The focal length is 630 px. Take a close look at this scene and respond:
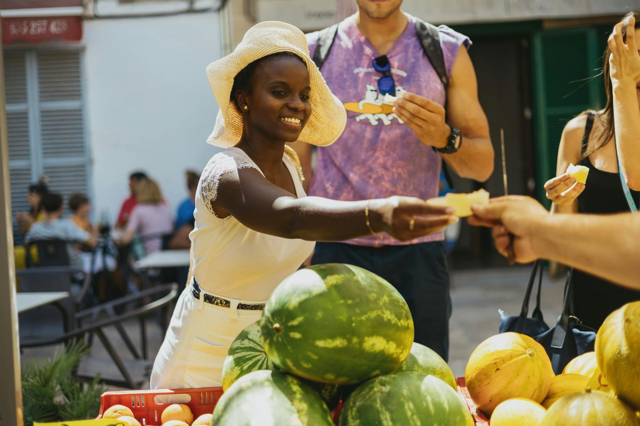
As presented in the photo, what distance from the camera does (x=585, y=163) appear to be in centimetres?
235

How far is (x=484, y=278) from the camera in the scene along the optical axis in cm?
928

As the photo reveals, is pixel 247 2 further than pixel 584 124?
Yes

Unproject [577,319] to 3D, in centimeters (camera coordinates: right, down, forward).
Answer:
(85, 35, 208)

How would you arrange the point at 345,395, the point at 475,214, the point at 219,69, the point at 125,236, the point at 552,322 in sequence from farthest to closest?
1. the point at 125,236
2. the point at 552,322
3. the point at 219,69
4. the point at 345,395
5. the point at 475,214

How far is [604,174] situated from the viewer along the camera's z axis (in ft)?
7.58

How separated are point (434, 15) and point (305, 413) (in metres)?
8.36

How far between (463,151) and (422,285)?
21.1 inches

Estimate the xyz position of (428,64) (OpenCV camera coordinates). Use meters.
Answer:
(0.41, -0.57, 2.42)

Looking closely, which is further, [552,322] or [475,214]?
[552,322]

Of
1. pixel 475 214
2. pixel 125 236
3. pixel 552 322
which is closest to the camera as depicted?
pixel 475 214

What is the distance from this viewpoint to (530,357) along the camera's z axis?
5.00 feet

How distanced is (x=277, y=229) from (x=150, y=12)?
889 centimetres

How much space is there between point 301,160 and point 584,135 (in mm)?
1085

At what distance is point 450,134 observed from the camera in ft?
7.04

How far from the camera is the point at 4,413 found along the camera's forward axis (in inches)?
50.1

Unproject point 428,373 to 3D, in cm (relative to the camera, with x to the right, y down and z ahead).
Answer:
(25, 37, 145)

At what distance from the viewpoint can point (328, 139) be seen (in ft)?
6.89

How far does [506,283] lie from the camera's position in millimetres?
8773

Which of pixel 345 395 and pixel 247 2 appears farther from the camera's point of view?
pixel 247 2

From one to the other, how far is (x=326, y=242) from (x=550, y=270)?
285 inches

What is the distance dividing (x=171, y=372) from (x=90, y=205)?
8134mm

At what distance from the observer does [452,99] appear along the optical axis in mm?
2447
